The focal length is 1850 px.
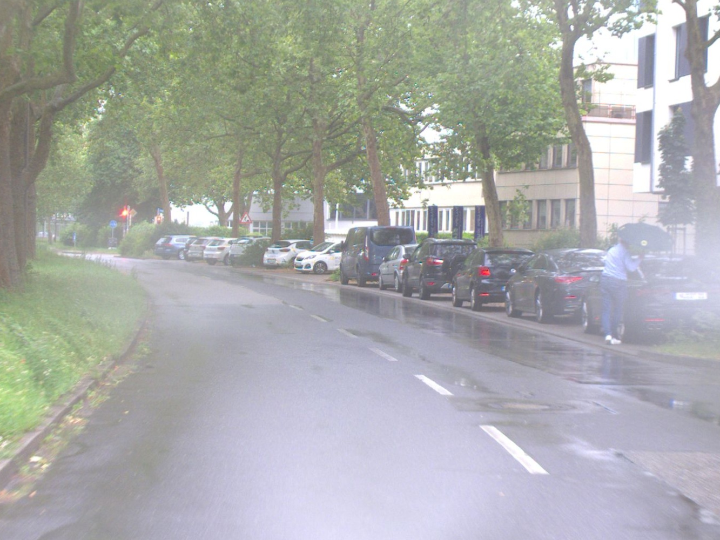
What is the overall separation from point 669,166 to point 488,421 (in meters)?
58.9

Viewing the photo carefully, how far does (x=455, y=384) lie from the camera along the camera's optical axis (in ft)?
64.0

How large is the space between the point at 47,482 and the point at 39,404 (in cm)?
216

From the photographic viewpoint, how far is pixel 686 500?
11.3 metres

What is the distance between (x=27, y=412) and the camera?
13100 mm

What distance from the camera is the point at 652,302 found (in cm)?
2843

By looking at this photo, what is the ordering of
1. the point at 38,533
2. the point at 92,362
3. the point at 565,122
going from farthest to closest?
the point at 565,122 → the point at 92,362 → the point at 38,533

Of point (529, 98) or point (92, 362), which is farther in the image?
point (529, 98)

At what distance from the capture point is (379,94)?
68539mm

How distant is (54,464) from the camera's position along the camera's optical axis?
12560 mm

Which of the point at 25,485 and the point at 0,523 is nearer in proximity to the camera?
the point at 0,523

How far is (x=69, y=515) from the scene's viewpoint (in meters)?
10.3

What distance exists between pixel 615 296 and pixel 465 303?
15.9 metres

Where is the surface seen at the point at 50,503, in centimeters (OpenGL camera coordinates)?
(-181, -135, -1081)

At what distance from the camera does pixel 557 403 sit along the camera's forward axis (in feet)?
57.3

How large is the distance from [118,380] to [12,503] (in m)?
7.99

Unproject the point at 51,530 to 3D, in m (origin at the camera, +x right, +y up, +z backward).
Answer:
(-1.64, -1.37, -9.85)

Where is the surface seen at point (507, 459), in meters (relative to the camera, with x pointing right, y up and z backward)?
(1.04, -1.33, -13.06)

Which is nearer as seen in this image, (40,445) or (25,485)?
(25,485)

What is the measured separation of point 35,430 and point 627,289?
54.4 feet

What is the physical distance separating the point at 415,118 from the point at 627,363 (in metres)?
43.7

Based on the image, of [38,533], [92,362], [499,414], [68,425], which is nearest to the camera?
[38,533]

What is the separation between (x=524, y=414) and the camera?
646 inches
